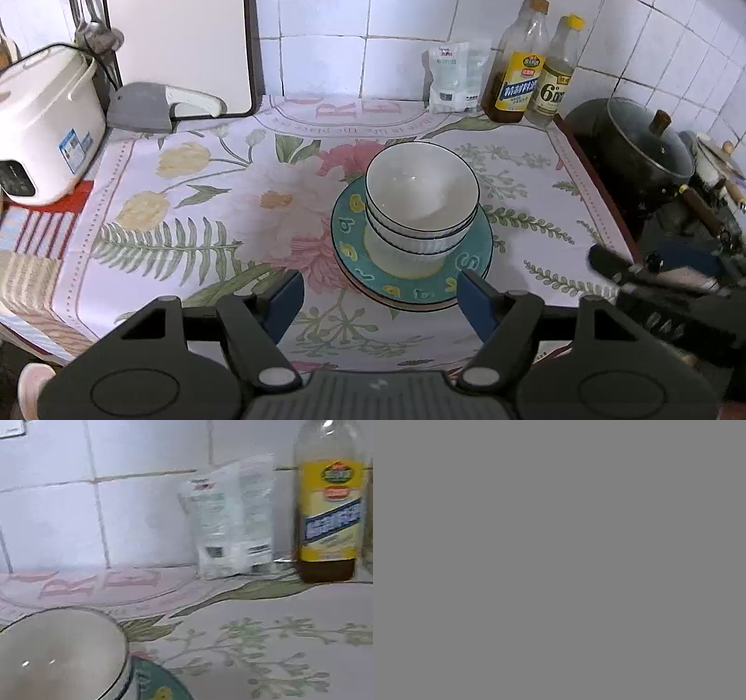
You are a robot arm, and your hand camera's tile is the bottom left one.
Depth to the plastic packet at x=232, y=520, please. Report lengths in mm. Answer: 603 millimeters.
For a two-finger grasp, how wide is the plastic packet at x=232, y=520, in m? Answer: 0.106 meters.
